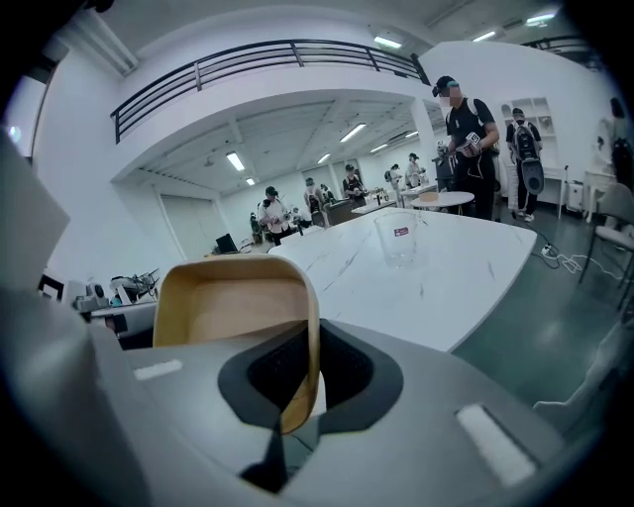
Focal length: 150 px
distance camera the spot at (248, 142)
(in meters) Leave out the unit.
2.78
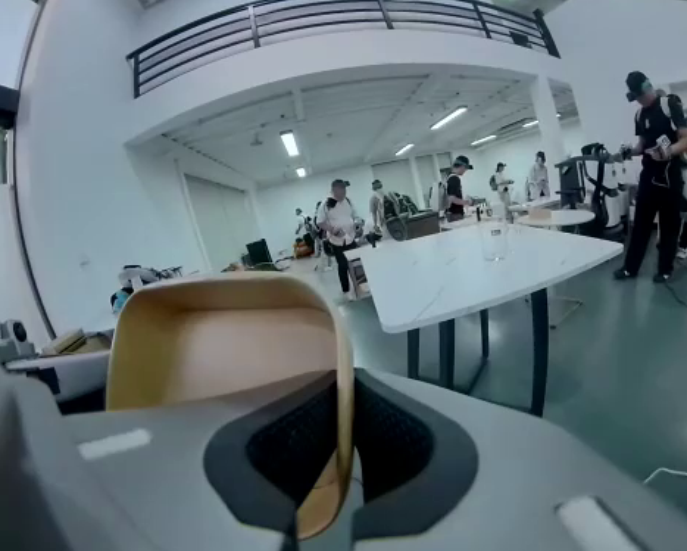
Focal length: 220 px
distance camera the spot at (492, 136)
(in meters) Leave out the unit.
4.07
